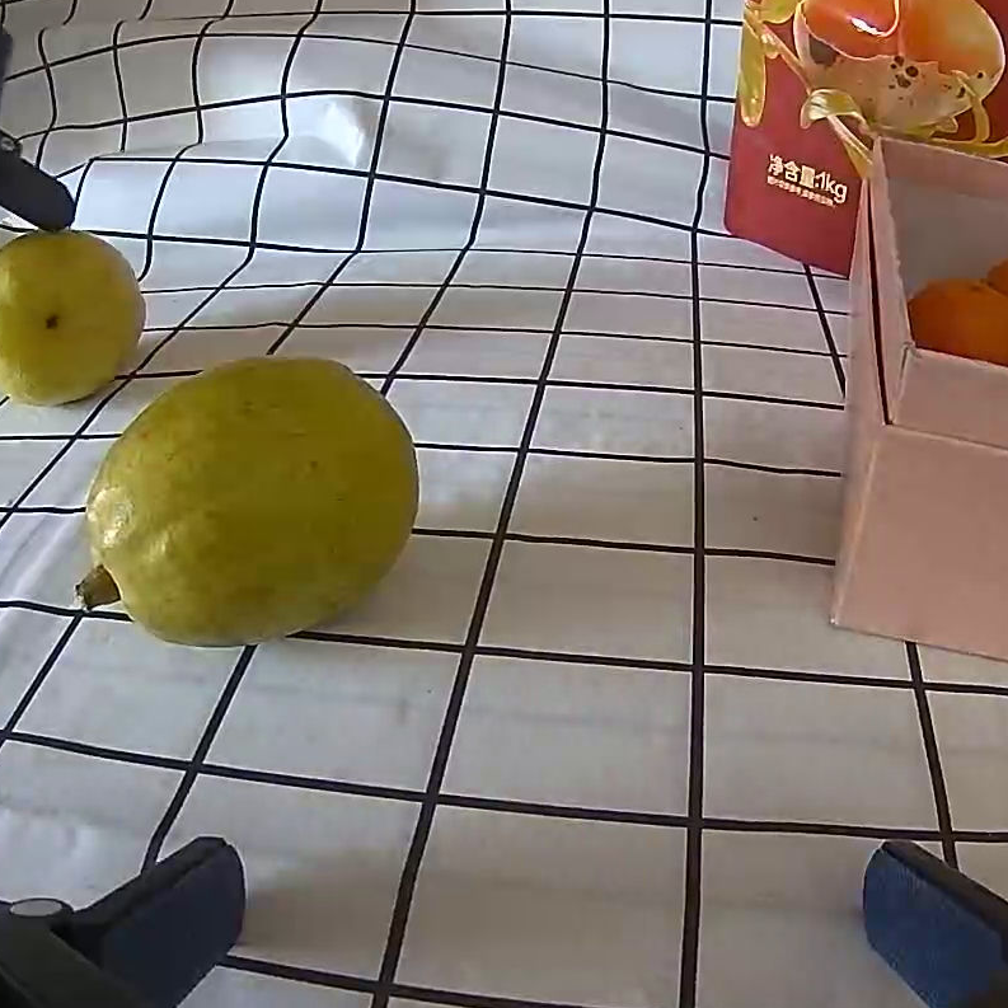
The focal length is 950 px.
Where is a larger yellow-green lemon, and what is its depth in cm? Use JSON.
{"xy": [256, 501], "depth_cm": 16.3}
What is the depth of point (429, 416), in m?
0.266
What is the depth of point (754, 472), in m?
0.245
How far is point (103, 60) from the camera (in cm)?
35.9
